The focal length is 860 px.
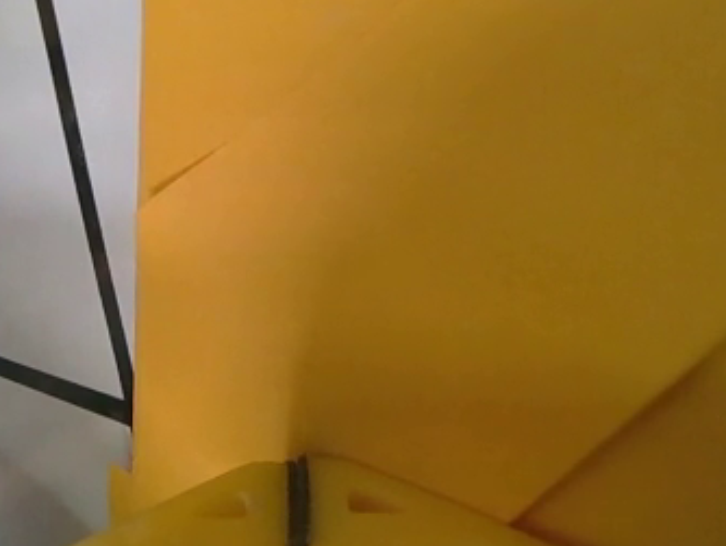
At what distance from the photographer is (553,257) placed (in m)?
0.067

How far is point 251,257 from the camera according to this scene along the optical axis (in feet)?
0.292

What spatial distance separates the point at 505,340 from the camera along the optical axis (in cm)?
7.2

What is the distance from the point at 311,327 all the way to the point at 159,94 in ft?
0.099

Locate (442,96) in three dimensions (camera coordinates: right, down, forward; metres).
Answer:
(0.006, -0.014, 0.068)

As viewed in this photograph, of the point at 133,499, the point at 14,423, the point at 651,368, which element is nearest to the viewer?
the point at 651,368

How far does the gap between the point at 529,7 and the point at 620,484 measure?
0.038m

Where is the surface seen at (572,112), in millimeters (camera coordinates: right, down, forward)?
(15, -12, 62)

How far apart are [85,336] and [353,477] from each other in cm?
5.2

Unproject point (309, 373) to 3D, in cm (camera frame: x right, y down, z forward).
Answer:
(-0.6, 1.0, 8.9)

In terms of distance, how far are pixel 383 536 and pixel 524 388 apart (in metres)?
0.018

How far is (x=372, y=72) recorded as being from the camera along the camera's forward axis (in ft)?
0.234

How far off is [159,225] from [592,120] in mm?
54

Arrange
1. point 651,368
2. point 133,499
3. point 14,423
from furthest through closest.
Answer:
1. point 14,423
2. point 133,499
3. point 651,368

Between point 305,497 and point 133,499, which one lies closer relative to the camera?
point 305,497

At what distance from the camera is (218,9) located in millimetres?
81

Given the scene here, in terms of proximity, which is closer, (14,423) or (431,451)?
(431,451)

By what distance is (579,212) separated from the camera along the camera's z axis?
0.064m

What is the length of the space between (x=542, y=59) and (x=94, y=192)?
0.065 metres

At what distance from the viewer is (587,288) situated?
6.6 cm

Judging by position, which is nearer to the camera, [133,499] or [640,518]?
[640,518]

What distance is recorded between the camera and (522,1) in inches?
2.41

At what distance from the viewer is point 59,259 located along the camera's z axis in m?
0.118
